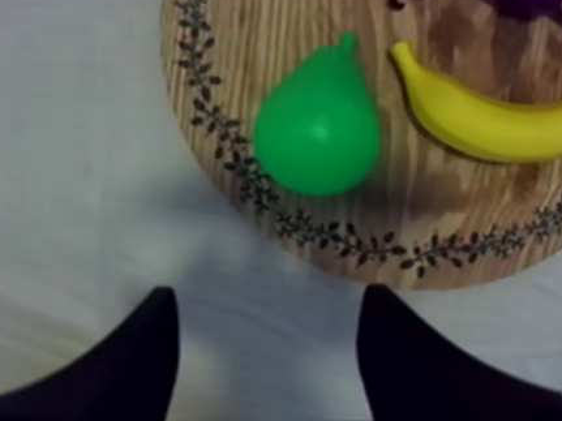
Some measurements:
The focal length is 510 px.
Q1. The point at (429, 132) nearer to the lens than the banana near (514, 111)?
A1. Nope.

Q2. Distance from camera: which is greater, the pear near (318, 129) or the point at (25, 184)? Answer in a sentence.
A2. Between the pear near (318, 129) and the point at (25, 184), the object deeper in the scene is the point at (25, 184).

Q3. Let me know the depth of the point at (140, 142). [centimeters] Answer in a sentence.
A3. The point at (140, 142) has a depth from the camera of 32.8 centimeters.

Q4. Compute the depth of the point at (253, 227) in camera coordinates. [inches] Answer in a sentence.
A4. From the lens, the point at (253, 227) is about 12.6 inches away.

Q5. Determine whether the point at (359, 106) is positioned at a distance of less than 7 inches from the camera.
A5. Nope.

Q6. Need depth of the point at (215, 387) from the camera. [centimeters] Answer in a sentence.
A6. The point at (215, 387) has a depth from the camera of 36.4 centimeters.

